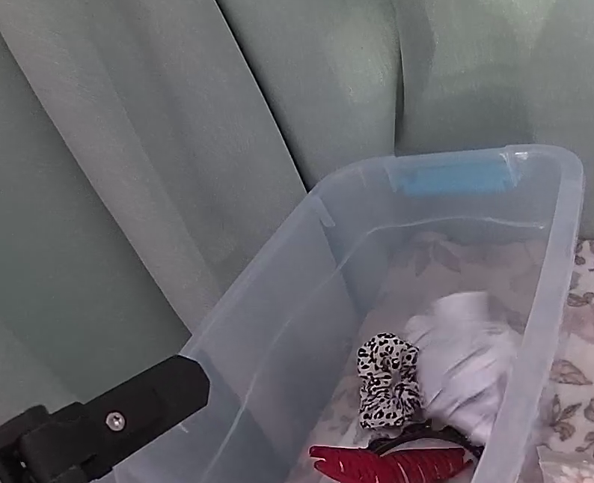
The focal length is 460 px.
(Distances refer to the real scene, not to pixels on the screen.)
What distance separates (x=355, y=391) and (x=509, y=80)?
0.936ft

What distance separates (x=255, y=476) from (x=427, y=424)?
13.4 cm

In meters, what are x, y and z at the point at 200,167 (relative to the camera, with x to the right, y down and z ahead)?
(-0.074, -0.061, 0.355)

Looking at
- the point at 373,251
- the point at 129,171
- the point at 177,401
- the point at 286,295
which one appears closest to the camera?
the point at 177,401

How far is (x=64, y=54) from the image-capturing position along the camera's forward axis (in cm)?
26.1

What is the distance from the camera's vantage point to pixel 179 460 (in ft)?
0.80

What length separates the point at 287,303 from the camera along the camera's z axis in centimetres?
33.1

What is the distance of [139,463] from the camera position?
21.6 centimetres

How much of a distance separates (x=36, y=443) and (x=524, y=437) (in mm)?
147

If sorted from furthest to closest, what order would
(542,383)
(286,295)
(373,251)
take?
(373,251) > (286,295) > (542,383)

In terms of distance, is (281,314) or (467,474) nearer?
(467,474)

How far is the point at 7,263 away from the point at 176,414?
0.23 m

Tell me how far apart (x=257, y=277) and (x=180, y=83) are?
158 mm

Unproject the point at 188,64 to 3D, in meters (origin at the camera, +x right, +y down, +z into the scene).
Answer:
(-0.080, -0.137, 0.321)

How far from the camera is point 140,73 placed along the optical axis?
1.010ft

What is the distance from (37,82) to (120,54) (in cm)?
6.3

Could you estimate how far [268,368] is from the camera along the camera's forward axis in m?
0.31

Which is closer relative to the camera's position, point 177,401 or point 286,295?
point 177,401

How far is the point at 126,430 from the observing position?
0.10 metres

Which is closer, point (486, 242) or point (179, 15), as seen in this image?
point (179, 15)

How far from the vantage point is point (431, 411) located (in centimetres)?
30.7

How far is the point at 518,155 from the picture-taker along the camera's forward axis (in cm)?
28.3

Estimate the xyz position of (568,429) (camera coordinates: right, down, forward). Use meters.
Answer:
(0.191, 0.120, 0.260)
